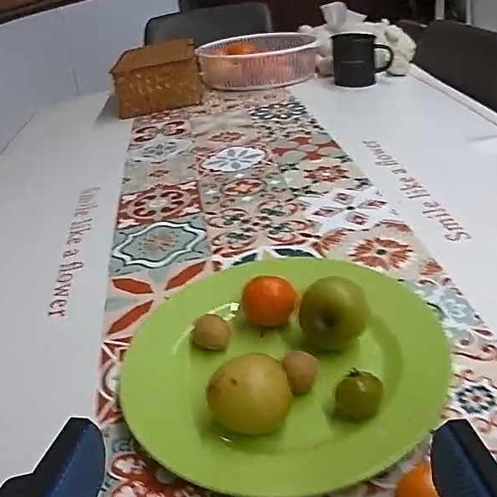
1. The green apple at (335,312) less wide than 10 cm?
Yes
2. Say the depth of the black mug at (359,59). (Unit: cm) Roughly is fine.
90 cm
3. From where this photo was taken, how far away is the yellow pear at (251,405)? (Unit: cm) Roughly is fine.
28 cm
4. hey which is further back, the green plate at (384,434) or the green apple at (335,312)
The green apple
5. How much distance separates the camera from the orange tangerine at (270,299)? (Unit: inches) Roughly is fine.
14 in
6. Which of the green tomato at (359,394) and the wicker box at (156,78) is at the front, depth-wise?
The green tomato
